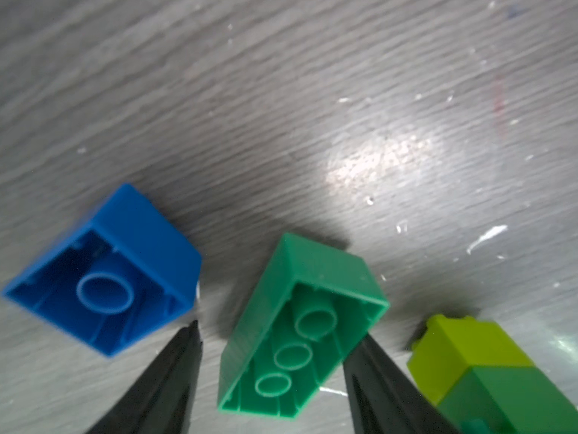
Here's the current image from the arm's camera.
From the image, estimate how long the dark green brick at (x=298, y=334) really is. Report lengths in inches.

2.5 inches.

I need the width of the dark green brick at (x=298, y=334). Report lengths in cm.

3.5 centimetres.

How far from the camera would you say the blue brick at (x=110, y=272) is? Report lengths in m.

0.060 metres.

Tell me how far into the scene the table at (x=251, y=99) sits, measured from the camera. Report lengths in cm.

6.6 centimetres.

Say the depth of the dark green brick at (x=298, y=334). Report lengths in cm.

7.7 centimetres.

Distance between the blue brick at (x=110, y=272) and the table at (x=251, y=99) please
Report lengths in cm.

5.3 centimetres.

